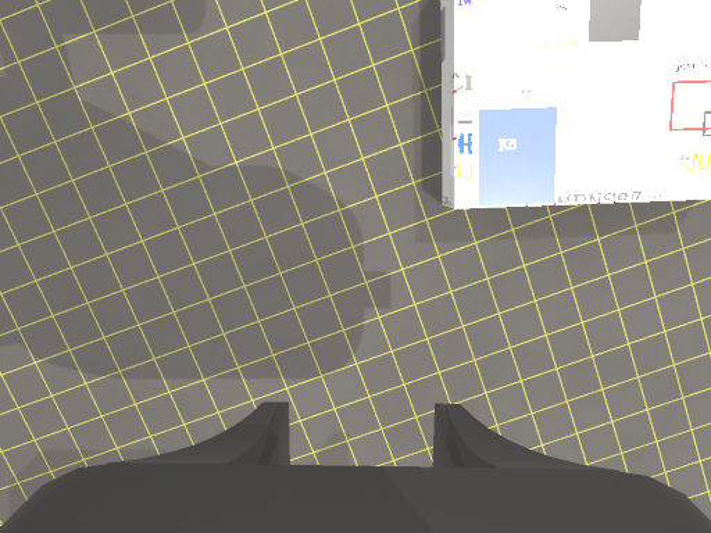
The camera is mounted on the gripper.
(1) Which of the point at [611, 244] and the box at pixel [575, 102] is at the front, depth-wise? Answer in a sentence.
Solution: Of the point at [611, 244] and the box at pixel [575, 102], nearest the camera position is the box at pixel [575, 102].
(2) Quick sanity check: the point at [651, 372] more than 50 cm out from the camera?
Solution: No.
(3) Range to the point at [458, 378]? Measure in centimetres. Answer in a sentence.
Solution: From the viewpoint of this photo, the point at [458, 378] is 19 cm away.
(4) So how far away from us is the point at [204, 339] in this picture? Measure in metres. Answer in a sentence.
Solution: Looking through the camera, the point at [204, 339] is about 0.18 m away.
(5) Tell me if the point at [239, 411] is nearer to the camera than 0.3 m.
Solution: Yes.
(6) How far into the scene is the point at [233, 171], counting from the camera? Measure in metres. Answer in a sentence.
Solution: The camera is separated from the point at [233, 171] by 0.17 m.
